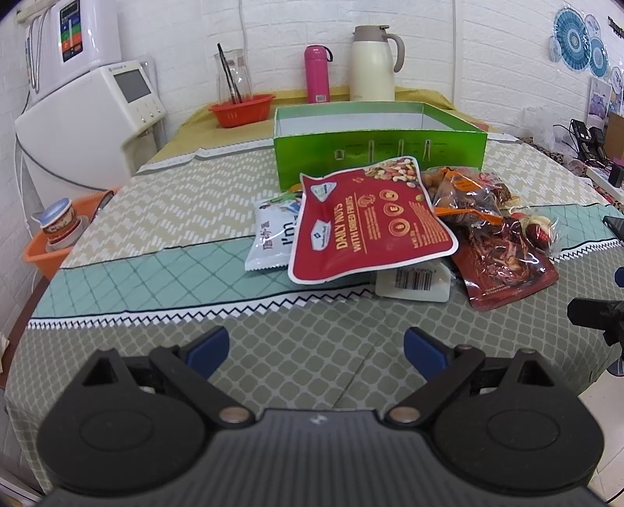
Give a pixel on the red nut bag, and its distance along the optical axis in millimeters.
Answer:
(370, 229), 202 millimeters

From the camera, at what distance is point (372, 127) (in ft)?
1.62

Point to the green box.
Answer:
(380, 156)

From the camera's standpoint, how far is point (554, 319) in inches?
6.69

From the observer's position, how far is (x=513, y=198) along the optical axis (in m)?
0.29

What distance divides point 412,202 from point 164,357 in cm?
19.7

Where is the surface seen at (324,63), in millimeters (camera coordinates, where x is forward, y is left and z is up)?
(670, -8, 538)

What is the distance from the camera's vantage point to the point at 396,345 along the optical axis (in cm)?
17.2

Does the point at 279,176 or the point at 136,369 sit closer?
the point at 136,369

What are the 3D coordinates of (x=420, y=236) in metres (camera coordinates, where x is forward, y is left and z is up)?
(0.186, -0.066, 0.015)

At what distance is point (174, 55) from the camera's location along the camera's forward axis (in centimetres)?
62.4

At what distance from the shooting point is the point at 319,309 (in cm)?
20.0

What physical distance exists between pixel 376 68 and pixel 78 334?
82.8 centimetres

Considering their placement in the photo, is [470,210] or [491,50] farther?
[491,50]

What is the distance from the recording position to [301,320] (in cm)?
19.3

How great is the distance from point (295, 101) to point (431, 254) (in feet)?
2.54

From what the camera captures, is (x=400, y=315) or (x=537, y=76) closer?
(x=400, y=315)

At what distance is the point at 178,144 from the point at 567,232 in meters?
0.77

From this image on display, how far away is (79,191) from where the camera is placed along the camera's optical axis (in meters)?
0.60
